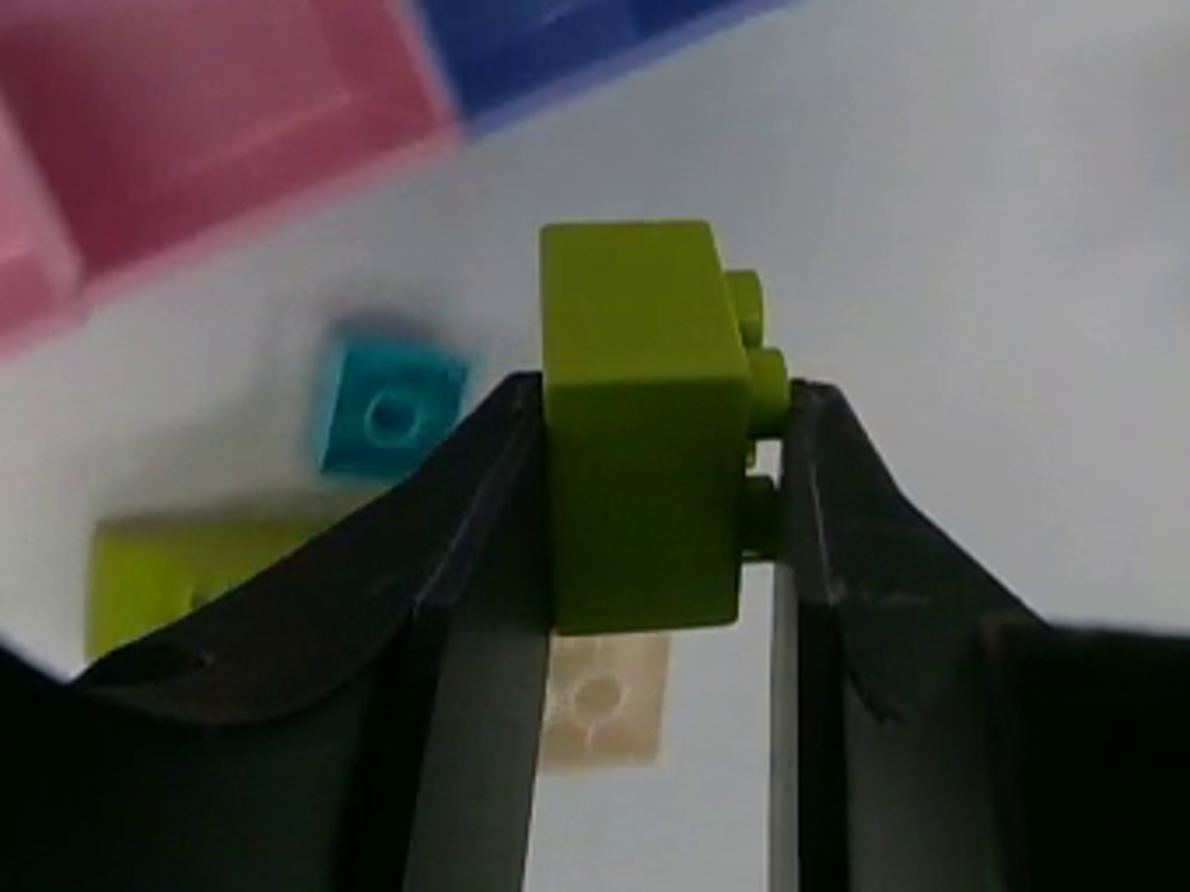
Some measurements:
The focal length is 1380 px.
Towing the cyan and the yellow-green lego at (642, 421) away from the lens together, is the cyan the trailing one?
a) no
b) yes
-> a) no
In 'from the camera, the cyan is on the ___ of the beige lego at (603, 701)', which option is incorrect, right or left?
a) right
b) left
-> a) right
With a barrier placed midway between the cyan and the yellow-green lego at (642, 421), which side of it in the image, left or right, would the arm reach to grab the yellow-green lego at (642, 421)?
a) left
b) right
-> b) right
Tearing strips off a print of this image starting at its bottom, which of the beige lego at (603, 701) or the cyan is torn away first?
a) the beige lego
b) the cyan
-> a) the beige lego
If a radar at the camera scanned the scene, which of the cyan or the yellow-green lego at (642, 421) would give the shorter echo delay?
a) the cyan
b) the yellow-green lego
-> b) the yellow-green lego
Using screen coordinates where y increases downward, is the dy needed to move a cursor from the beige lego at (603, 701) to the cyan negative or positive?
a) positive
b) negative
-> b) negative
